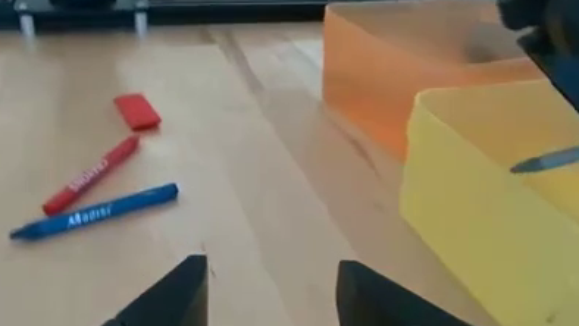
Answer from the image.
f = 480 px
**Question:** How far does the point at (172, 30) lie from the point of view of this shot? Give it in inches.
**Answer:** 19.2 inches

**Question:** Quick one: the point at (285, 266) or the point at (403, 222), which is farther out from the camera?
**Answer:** The point at (403, 222)

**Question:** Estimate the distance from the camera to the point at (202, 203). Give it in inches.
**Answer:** 10.2 inches

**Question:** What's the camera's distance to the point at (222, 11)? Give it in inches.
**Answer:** 20.4 inches

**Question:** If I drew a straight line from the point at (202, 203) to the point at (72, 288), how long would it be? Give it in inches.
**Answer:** 3.3 inches

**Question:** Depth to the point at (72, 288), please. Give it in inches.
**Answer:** 7.7 inches

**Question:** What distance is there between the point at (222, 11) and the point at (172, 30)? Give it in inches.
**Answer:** 2.5 inches

